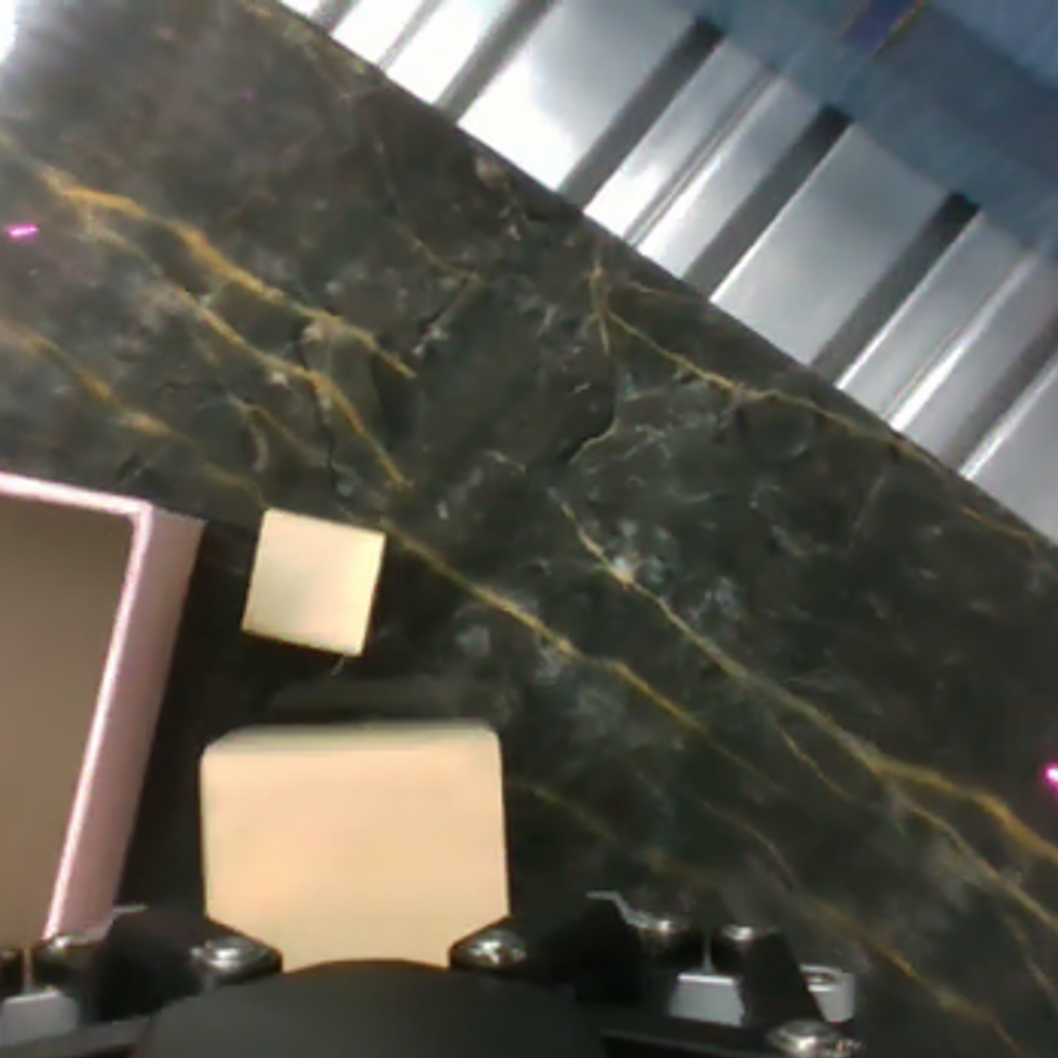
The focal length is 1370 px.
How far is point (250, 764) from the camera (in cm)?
27.3
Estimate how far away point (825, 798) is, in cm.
35.7
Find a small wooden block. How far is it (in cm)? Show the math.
Pixel: (357, 840)
Endpoints: (203, 851), (501, 839)
Apparent size = √((501 − 203)² + (851 − 839)²) = 298 px
Actual size ≈ 5.9 cm
Distance = focal length × actual size / apparent size = 1370 × 5.9 / 298 = 27.1 cm
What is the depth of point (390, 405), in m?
0.360
